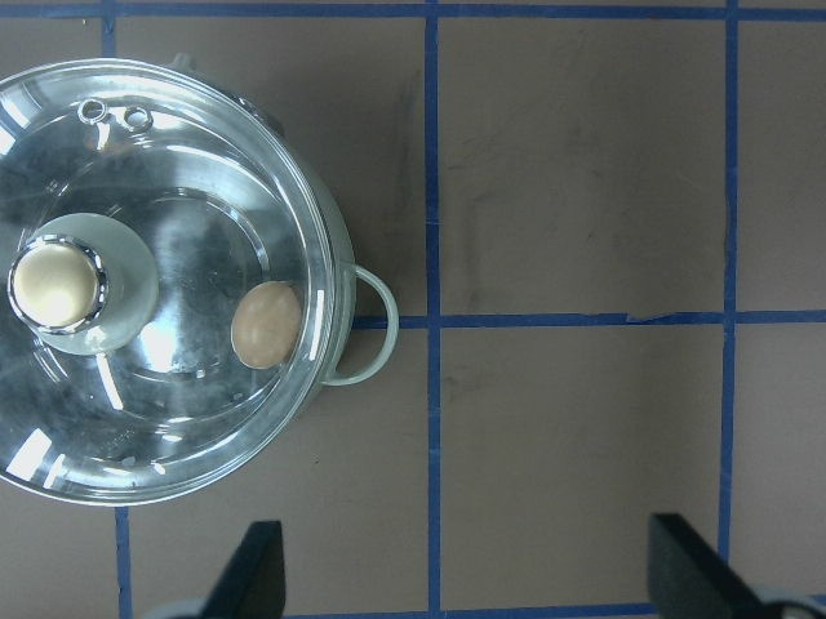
To face the egg at pixel (267, 315) head-on, the hand should translate 10.5 centimeters left and 3.5 centimeters up.
The egg at pixel (267, 315) is at a depth of 37.0 centimeters.
The lateral correction needed for the lid at pixel (152, 203) is to the left.
